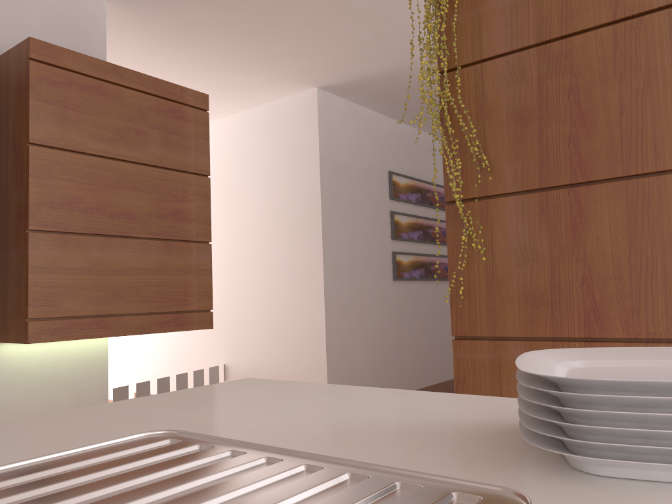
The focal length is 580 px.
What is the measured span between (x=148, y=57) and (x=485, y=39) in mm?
2659

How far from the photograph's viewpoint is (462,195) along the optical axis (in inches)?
66.3

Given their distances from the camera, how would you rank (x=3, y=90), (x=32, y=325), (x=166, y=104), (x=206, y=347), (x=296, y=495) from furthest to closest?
(x=206, y=347) > (x=166, y=104) > (x=3, y=90) > (x=32, y=325) > (x=296, y=495)

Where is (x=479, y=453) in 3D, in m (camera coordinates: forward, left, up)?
(0.48, -0.12, -0.16)

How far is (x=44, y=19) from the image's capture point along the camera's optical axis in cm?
272

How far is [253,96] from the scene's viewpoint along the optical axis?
448 cm

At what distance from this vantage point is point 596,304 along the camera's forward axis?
147cm

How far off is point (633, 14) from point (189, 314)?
217 centimetres

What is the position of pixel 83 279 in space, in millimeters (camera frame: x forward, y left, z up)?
(2386, 1037, -114)

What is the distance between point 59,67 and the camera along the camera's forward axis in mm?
2393

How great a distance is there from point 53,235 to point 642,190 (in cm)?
207

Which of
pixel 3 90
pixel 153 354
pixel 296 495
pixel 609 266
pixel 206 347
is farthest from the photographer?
pixel 153 354

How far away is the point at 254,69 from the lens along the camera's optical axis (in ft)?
13.0

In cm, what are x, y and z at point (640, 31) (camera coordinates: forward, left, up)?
(144, -75, 54)

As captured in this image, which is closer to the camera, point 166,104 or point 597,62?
point 597,62

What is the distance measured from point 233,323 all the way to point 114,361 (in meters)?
1.79

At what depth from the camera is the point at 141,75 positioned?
2686 millimetres

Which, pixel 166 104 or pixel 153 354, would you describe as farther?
pixel 153 354

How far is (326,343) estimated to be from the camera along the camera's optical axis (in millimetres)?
4190

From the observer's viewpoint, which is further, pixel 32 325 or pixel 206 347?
pixel 206 347

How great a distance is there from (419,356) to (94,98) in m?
3.63

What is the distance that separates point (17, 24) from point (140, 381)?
371 centimetres

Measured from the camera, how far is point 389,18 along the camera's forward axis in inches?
130
